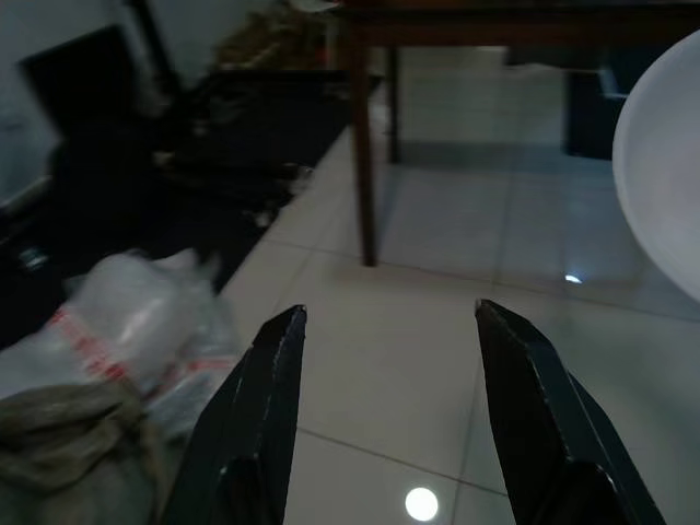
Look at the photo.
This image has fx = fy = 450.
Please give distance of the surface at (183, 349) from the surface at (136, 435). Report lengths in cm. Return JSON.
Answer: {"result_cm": 31.3}
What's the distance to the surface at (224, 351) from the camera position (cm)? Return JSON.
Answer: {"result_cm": 108.5}
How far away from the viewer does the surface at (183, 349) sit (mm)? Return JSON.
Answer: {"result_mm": 1002}
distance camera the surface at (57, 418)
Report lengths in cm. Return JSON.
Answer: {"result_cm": 65.7}
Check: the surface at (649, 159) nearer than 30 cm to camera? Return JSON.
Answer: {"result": true}
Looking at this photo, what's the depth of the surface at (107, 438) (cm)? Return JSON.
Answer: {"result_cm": 66.2}
